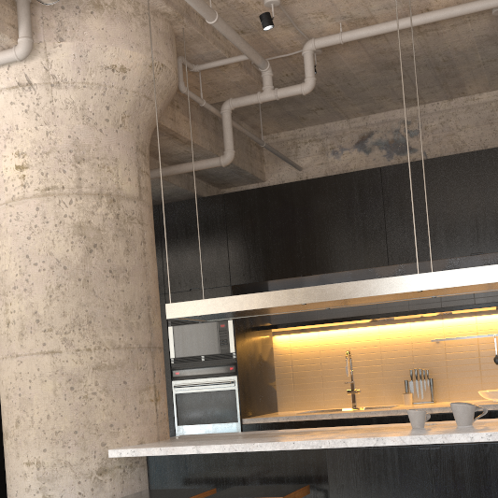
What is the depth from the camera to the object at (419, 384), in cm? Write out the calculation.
Edge pixels: (419, 368), (419, 403)
Physical size across the view ≈ 32.4 cm
Size in pixels = 403 - 368 = 35 px
Focal length ≈ 830 px
Distance = focal length · physical size / size in pixels = 830 · 32.4 / 35 = 768.3 cm
